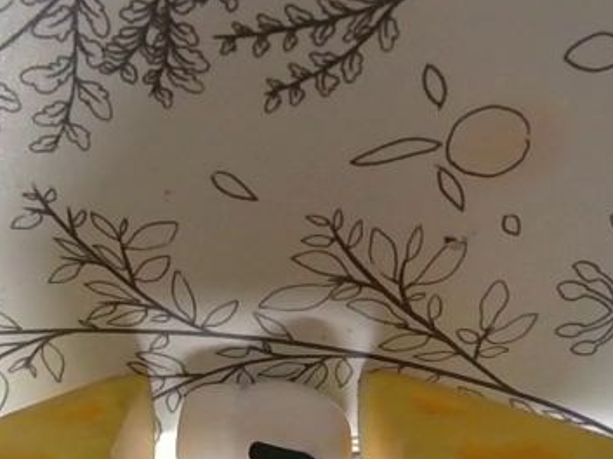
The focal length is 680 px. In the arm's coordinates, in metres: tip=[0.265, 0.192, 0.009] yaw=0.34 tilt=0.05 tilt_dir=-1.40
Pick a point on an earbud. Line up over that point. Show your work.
Earbud: pixel (263, 449)
Where the gripper would land: (258, 404)
Error right in the picture ≈ 0.000 m
Error up in the picture ≈ 0.002 m
Picture right, in the arm's axes = (cos(yaw), sin(yaw)) = (cos(0.34), sin(0.34)) = (0.943, 0.333)
Picture up, in the arm's axes = (-sin(yaw), cos(yaw)) = (-0.333, 0.943)
Move = error right × picture right + error up × picture up = 0.000 × (0.943, 0.333) + 0.002 × (-0.333, 0.943) = (-0.001, 0.002) m
New position = tip + move = (0.265, 0.192) + (-0.001, 0.002) = (0.264, 0.194) m
Distance to move = √((-0.001)² + 0.002²) = 0.002 m
Lined up already (within 0.02 m)? 0.002 < 0.02, so yes
